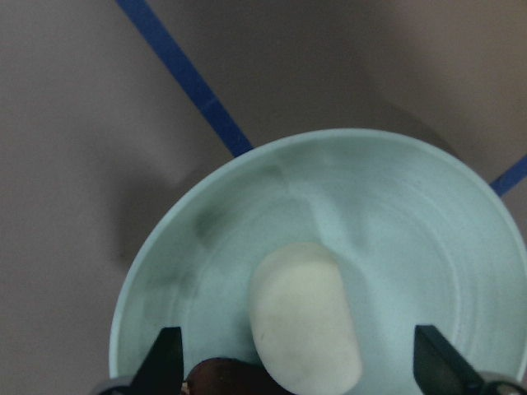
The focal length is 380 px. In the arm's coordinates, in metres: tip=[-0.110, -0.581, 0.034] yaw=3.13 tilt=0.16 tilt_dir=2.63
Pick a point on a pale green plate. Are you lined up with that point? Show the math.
Pale green plate: pixel (426, 246)
Going straight down, the gripper lands at: (295, 335)
Error right in the picture ≈ 0.074 m
Error up in the picture ≈ 0.026 m
Picture right, in the arm's axes = (cos(yaw), sin(yaw)) = (cos(3.13), sin(3.13)) = (-1.000, 0.012)
Picture up, in the arm's axes = (-sin(yaw), cos(yaw)) = (-0.012, -1.000)
Move = error right * picture right + error up * picture up = 0.074 * (-1.000, 0.012) + 0.026 * (-0.012, -1.000) = (-0.074, -0.025) m
New position = tip + move = (-0.110, -0.581) + (-0.074, -0.025) = (-0.184, -0.606) m
Length of the move = sqrt((-0.074)^2 + (-0.025)^2) = 0.078 m
Lined up (within 0.02 m)? 0.078 >= 0.02, so no
